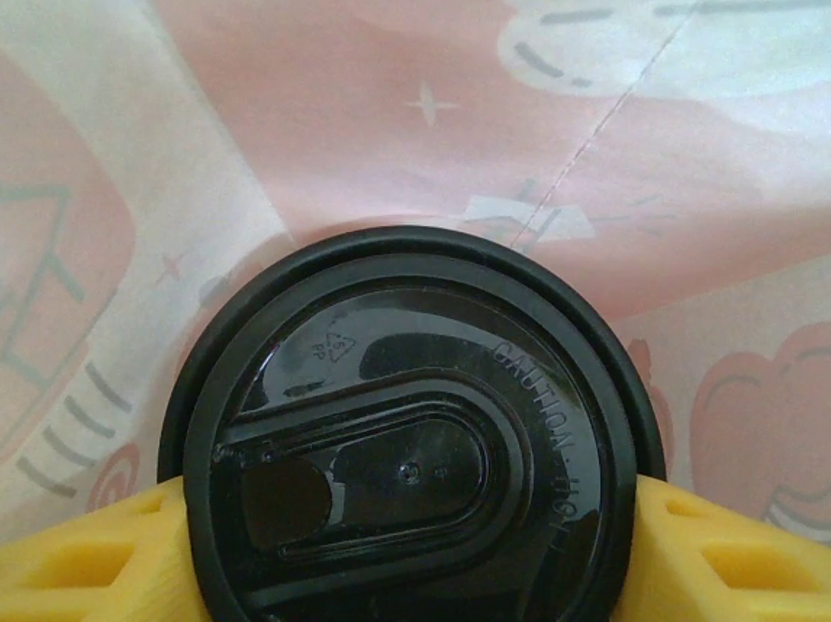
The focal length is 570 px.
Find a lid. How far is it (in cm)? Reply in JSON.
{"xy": [409, 431], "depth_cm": 8.9}
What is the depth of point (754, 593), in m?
0.060
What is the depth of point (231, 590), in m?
0.080
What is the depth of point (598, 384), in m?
0.091
